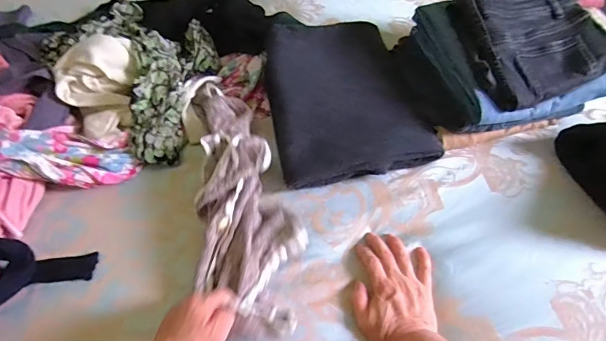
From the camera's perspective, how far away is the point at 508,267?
585mm

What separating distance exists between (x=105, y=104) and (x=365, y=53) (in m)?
0.50

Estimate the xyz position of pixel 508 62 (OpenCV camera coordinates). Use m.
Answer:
(0.321, -0.170, 0.643)

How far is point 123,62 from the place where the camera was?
753mm

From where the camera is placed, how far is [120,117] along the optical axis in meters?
0.74

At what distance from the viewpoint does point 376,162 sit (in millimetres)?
645

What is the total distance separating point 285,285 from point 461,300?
0.24 m

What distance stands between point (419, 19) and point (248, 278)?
551mm

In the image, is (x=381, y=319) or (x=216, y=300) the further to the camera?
(x=381, y=319)

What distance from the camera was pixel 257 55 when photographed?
79.7cm

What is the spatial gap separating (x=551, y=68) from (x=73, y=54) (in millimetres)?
813

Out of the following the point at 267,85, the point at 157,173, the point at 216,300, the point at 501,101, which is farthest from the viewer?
the point at 267,85

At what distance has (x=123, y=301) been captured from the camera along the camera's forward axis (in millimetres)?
581

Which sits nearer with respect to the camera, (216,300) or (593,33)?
(216,300)

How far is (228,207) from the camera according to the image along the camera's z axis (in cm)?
58.6

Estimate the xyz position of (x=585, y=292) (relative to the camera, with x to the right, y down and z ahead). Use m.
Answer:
(0.383, 0.165, 0.559)

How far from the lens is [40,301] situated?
582mm

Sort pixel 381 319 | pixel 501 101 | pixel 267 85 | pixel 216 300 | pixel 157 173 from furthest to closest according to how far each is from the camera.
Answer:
pixel 267 85 → pixel 157 173 → pixel 501 101 → pixel 381 319 → pixel 216 300

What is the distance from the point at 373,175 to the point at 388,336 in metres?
0.25

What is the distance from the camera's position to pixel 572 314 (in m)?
0.55

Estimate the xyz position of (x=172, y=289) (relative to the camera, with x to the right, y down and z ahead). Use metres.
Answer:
(-0.185, 0.169, 0.585)

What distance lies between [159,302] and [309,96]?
39.6 cm
